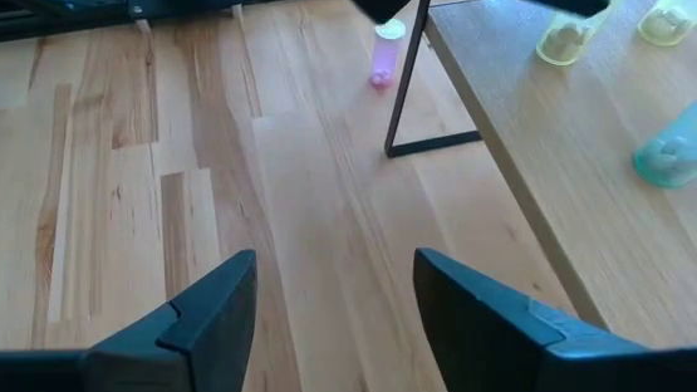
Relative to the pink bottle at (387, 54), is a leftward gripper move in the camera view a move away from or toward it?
away from
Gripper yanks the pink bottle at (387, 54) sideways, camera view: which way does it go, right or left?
left
